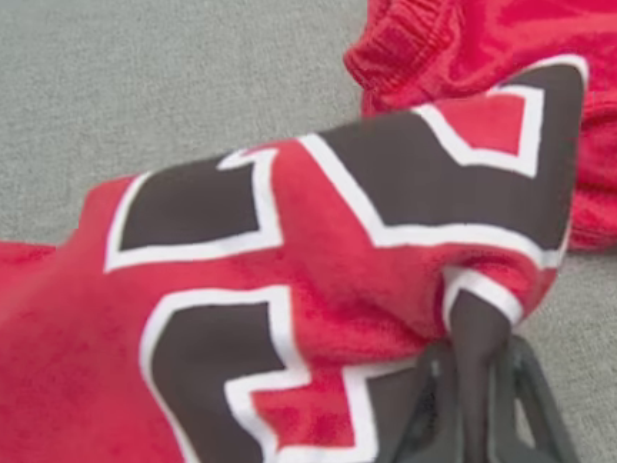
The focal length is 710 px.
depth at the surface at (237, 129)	25.7 cm
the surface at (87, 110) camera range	28.0 cm
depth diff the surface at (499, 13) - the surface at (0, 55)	-10.9 cm
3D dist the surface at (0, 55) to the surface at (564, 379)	26.4 cm
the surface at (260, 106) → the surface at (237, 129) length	1.3 cm
